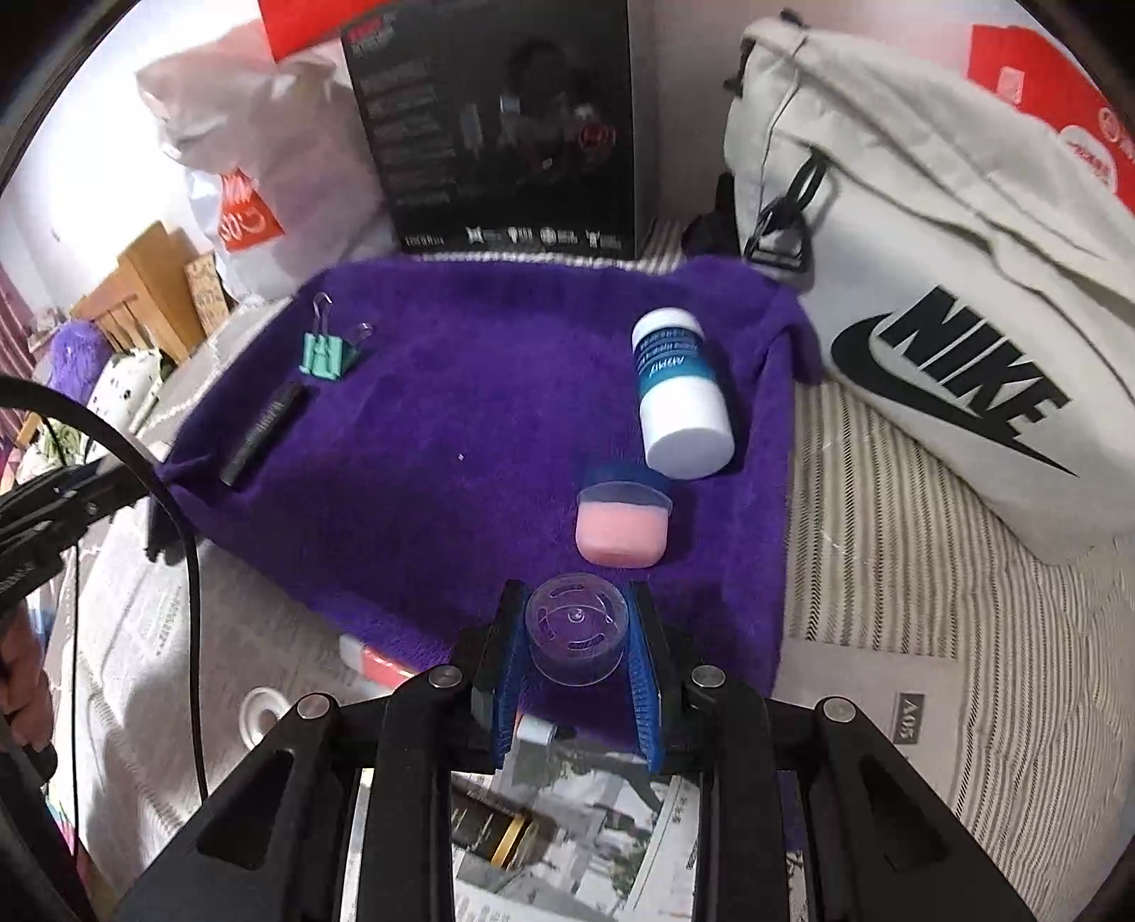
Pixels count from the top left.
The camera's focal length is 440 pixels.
Which side of the clip would you tap to send it toward the middle of the picture, left or right? left
After a horizontal flip of the image, would the clip sit on the left side of the pink jar? no
If the two were slid sideways, each keeping its distance from the camera, until they overlapped in the picture, which of the clip or the bottle at (682, 394) would be partly hidden? the clip
